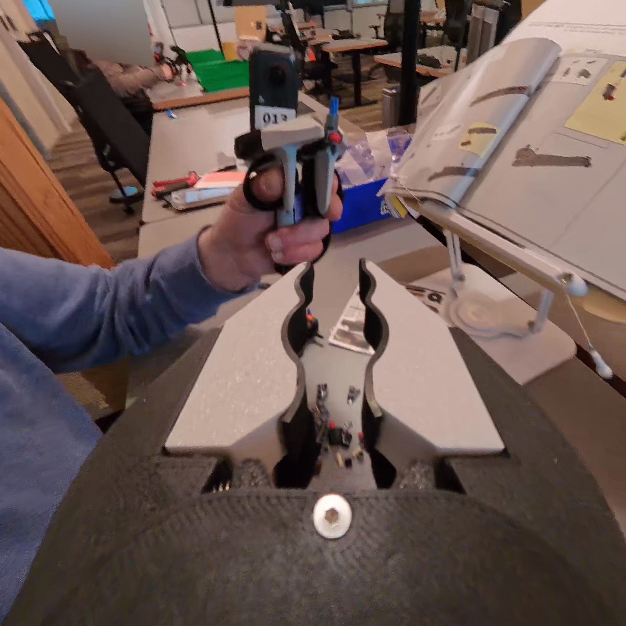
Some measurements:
The point at [538, 360] — depth (centimetres)? 41.4
The point at [378, 427] — depth (centimetres)? 7.3
The point at [349, 100] — depth (centimetres)? 414.7
The point at [329, 73] — depth (centimetres)? 412.0
The point at [494, 492] — depth (centimetres)? 5.6
The point at [48, 509] — depth (centimetres)? 29.5
Could you estimate how far the point at [244, 31] is from the camera (centimetres)? 194.8
